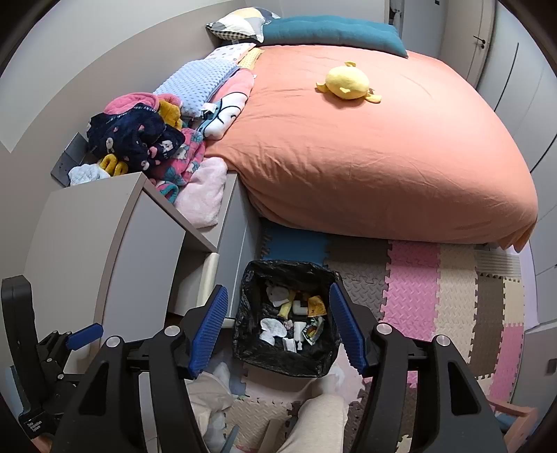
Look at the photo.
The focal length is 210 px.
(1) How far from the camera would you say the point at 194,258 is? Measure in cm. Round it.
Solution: 55 cm
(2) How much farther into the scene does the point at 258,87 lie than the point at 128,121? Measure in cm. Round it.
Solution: 41 cm
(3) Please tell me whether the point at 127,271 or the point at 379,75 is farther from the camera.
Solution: the point at 379,75
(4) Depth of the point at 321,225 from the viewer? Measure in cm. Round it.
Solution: 86 cm
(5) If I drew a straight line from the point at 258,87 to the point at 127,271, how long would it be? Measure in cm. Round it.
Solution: 93 cm
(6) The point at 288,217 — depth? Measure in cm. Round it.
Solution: 84 cm
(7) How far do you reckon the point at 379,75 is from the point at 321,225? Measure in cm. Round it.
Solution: 89 cm
